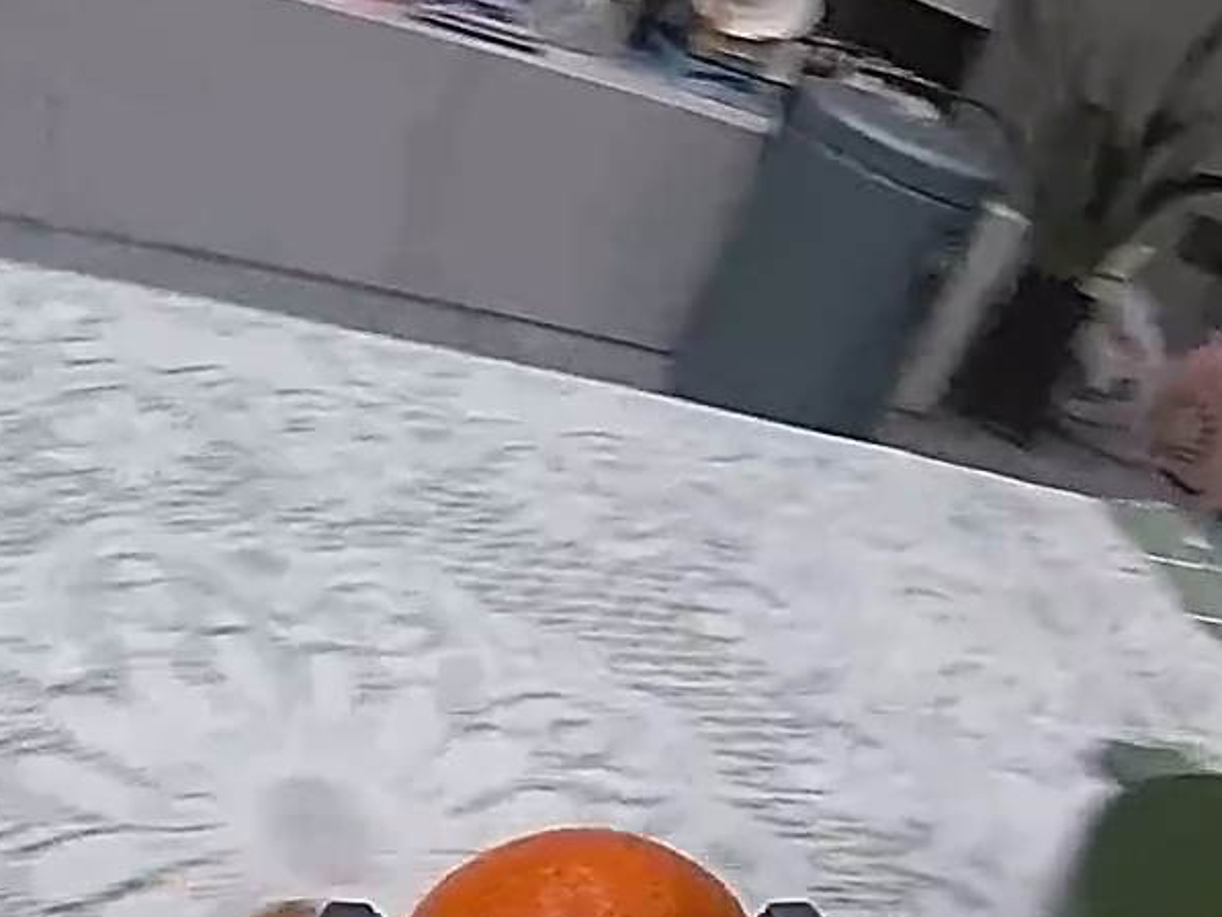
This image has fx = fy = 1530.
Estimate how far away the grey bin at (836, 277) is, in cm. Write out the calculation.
True span ≈ 23.6 cm
Edges: (738, 218), (934, 304)
Apparent span = √((934 − 738)² + (304 − 218)²) = 214 px
Depth = focal length × true span ÷ apparent span = 1530 × 23.6 ÷ 214 = 168.7 cm
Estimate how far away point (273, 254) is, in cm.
162.2
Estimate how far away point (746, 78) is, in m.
1.78
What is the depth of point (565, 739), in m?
0.43
